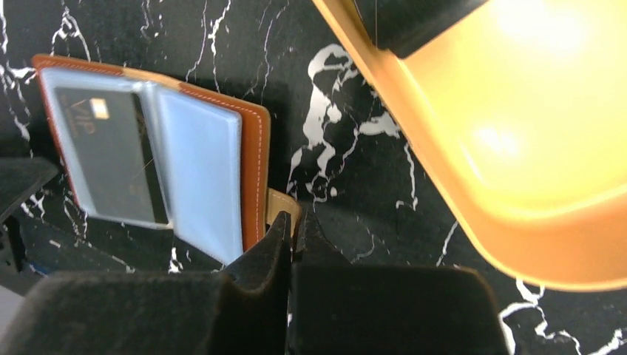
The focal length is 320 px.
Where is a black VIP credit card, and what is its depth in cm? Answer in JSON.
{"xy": [103, 114], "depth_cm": 17.6}
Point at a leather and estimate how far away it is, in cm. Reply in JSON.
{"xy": [264, 200], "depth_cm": 17.1}
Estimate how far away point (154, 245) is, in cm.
23.9
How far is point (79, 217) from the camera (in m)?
0.250
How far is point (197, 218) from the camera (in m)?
0.192
